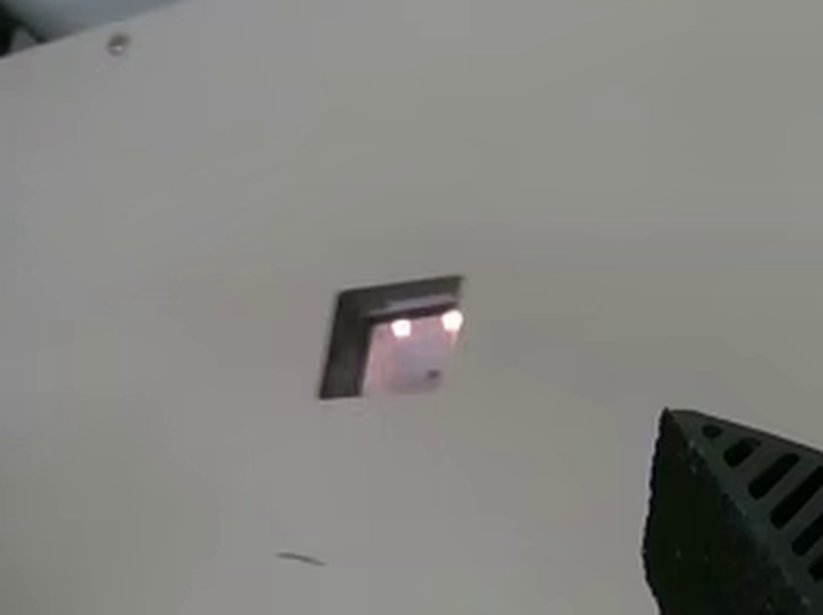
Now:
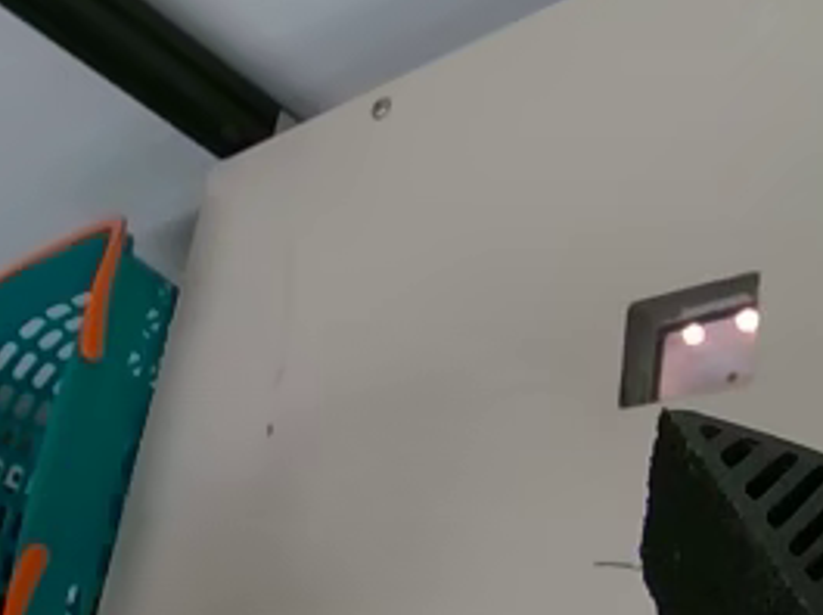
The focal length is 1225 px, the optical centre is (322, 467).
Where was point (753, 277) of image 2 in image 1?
[455, 280]
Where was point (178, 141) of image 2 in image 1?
out of view
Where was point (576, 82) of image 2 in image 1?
[313, 51]
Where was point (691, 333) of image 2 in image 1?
[399, 327]
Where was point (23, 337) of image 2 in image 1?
out of view
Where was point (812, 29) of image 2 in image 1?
[538, 36]
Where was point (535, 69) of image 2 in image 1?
[275, 31]
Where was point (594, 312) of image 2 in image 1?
[306, 296]
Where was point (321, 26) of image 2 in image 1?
out of view
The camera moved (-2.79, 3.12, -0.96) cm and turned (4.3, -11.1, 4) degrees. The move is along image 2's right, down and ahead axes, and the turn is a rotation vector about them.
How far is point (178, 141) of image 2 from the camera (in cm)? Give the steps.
In image 1: out of view, so can't triangulate
Estimated depth ≈ 91.8 cm
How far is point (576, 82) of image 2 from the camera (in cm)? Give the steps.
In image 1: (313, 51)
Lens distortion: small
Corrected for the turn = (313, 51) rotated by (-4.3, 11.1, -4) degrees = (525, 139)
Disparity in y = 139 − 82 = 57 px
Pixels from centre = 139 − 467 = -328 px
Depth = (focal length × move down − pixels from centre × move ahead) ÷ disparity = (1225 × 3.12 − (-328) × (-0.96)) ÷ 57 = (3822 − 314.88) ÷ 57 = 3507.12 ÷ 57 = 61.5 cm
